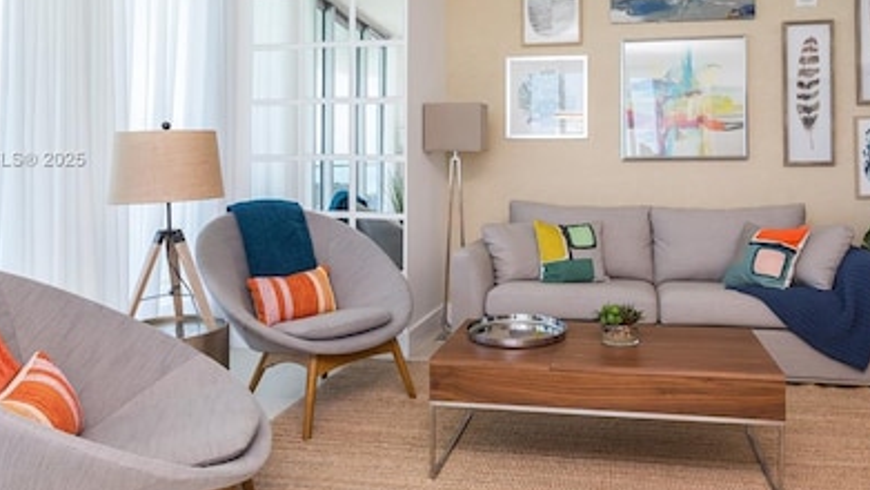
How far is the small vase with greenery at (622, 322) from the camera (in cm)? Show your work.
Edges: (597, 318), (641, 318)
True size ≈ 17.3 cm
Size in the image = 641 - 597 = 44 px
Focal length ≈ 660 px
Depth = focal length · true size / size in the image = 660 · 17.3 / 44 = 259.5 cm
